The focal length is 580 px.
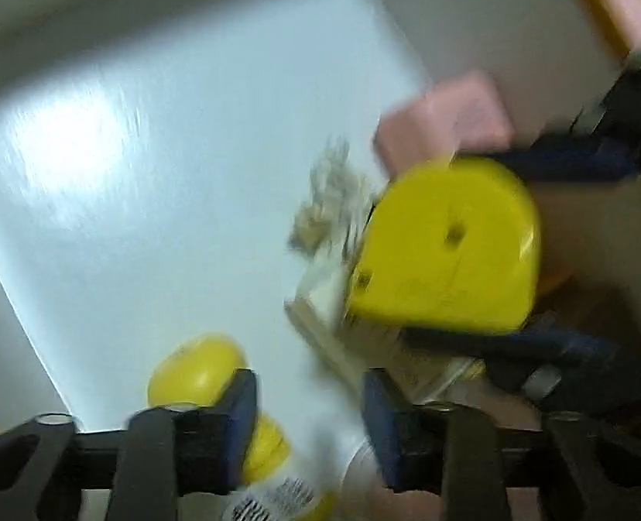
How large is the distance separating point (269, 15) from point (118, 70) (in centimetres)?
7.1

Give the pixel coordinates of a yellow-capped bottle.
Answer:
(200, 372)

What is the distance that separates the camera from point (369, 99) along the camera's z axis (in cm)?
24.6

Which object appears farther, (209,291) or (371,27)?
(371,27)

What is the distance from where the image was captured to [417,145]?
217mm

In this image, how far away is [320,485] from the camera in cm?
21.4

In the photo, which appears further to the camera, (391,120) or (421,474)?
(391,120)

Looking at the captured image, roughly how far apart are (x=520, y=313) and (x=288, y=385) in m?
0.10

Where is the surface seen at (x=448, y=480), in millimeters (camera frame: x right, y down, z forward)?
(19, 33, 82)

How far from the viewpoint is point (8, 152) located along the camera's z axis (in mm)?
199

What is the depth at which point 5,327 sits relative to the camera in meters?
0.17

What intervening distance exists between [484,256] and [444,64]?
12.3 cm

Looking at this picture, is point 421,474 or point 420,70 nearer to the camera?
point 421,474

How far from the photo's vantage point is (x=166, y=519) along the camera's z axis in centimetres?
6.9

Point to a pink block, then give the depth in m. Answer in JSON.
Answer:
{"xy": [443, 121], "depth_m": 0.211}

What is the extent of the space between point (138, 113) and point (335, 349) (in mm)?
119

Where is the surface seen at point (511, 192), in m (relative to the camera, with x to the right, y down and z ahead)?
(0.053, -0.019, 0.155)

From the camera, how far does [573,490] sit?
0.08 meters

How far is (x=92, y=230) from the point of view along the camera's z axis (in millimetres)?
206
